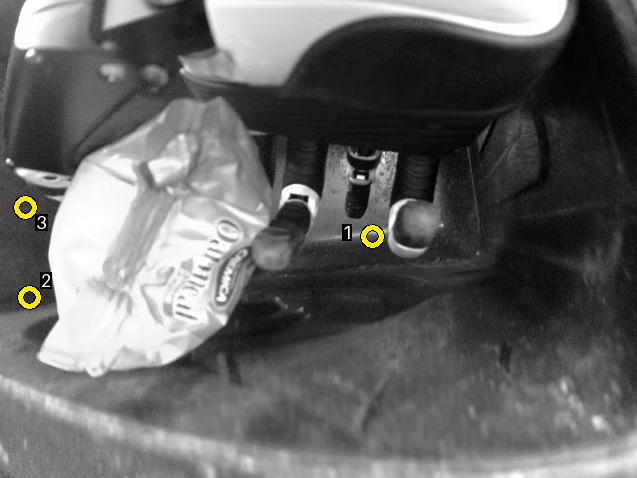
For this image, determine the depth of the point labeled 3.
roughly 215 millimeters

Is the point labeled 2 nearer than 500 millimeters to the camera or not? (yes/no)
yes

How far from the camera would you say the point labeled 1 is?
roughly 335 millimeters

